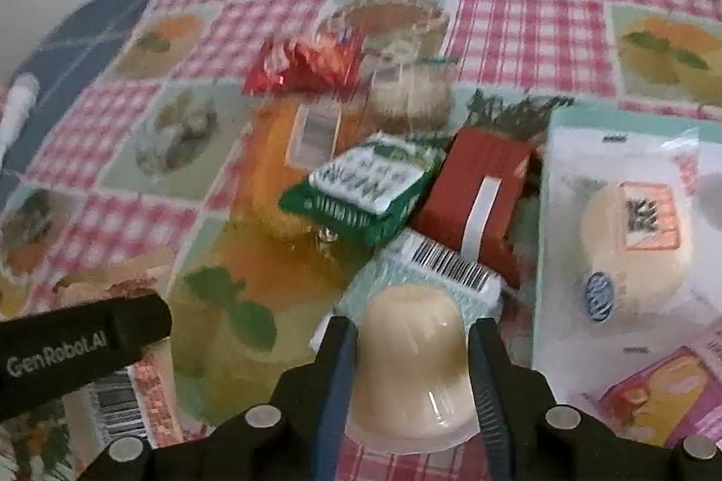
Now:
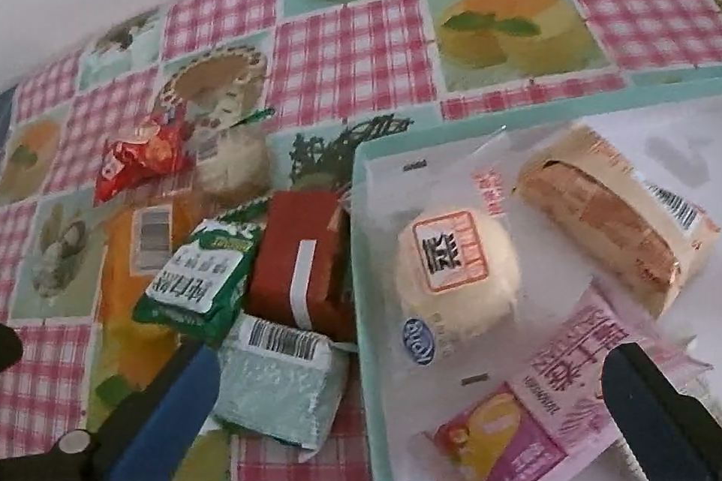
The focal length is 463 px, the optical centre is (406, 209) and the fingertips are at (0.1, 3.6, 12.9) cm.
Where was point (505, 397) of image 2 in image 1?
[688, 360]
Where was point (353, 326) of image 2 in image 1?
[519, 274]
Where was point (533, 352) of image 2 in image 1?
[709, 324]
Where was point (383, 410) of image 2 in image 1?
[541, 365]
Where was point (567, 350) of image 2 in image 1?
out of view
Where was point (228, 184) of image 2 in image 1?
[406, 111]
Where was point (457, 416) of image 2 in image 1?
[632, 377]
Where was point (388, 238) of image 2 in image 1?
[576, 197]
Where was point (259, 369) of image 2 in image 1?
[417, 287]
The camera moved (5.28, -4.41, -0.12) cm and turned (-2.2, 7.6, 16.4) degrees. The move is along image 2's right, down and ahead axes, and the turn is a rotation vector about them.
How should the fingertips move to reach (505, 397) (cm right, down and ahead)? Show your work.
In image 1: (688, 360)
Lens distortion: noticeable, but triangulation still works here
Without the rotation = (688, 360) rotated by (2.2, -7.6, -16.4) degrees = (634, 261)
Parallax in y = 261 − 397 = -136 px
Pixels from centre = 261 − 209 = 52 px
Depth = (focal length × move down − pixels from centre × move ahead) ÷ parallax = (463 × (-4.41) − 52 × (-0.12)) ÷ (-136) = (-2041.83 − (-6.24)) ÷ (-136) = -2035.59 ÷ (-136) = 15.0 cm
Right of the camera ≈ 3.4 cm
Down from the camera ≈ 6.5 cm
From the fingertips = (right, down, depth) − fingertips = (3.4, 6.5, 15.0) − (0.1, 3.6, 12.9) = (3.3, 2.9, 2.1) cm
Would the fingertips close on that exact spot? no
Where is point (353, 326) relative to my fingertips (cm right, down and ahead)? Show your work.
In image 1: (519, 274)
Lens distortion: small
Without the rotation = (519, 274) rotated by (2.2, -7.6, -16.4) degrees = (467, 230)
Parallax in x = 467 − 353 = 114 px
Pixels from centre = 467 − 406 = 61 px
Depth = (focal length × move right − pixels from centre × move ahead) ÷ parallax = (463 × 5.28 − 61 × (-0.12)) ÷ 114 = (2444.64 − (-7.32)) ÷ 114 = 2451.96 ÷ 114 = 21.5 cm
Right of the camera ≈ -2.5 cm
Down from the camera ≈ 5.6 cm
From the fingertips = (right, down, depth) − fingertips = (-2.5, 5.6, 21.5) − (0.1, 3.6, 12.9) = (-2.6, 2.0, 8.6) cm
Would the fingertips close on that exact spot? no
